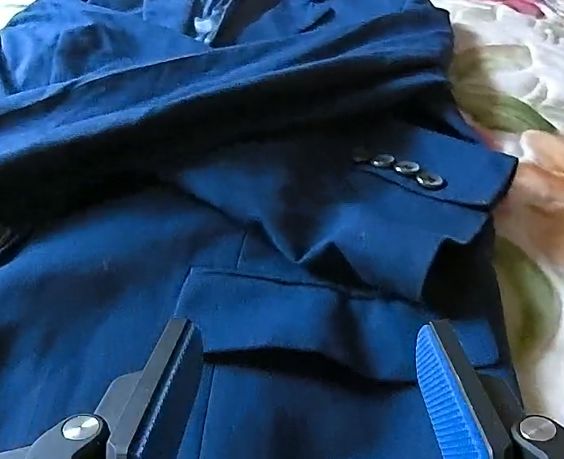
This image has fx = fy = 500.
Operator: What distance is pixel (498, 87) from the camera at?
1) 72.9 cm 2) 143.5 cm 3) 37.0 cm
Robot: 3
Operator: Which lies at a shorter distance from the camera: pixel (10, 42) or pixel (237, 395)?
1) pixel (10, 42) 2) pixel (237, 395)
Robot: 2
Operator: the depth at pixel (329, 412)?
1) 10.9 cm 2) 16.4 cm
Robot: 2
Operator: Where along the depth axis is pixel (168, 380), counting from the camera?
1) 8.9 cm 2) 37.6 cm 3) 77.4 cm 4) 18.3 cm
Robot: 1
Operator: Measure pixel (116, 350) to pixel (498, 87), straight line.
1) 34.5 cm 2) 68.4 cm 3) 135.7 cm
Robot: 1
Operator: Which has the larger depth value, pixel (116, 350) or pixel (124, 104)?
1) pixel (116, 350) 2) pixel (124, 104)
Robot: 2
Operator: Not the pixel distance, the real one: how far is pixel (10, 42) from pixel (237, 395)?
1) 36.8 cm 2) 78.2 cm
Robot: 1
